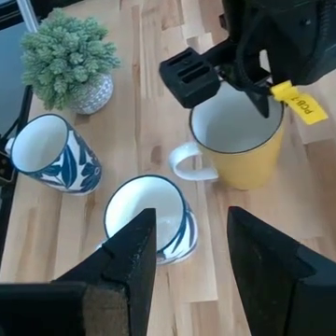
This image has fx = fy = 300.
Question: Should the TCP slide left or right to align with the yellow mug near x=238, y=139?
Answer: Right.

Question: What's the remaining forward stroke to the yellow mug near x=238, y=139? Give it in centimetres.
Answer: Approximately 21.1 centimetres.

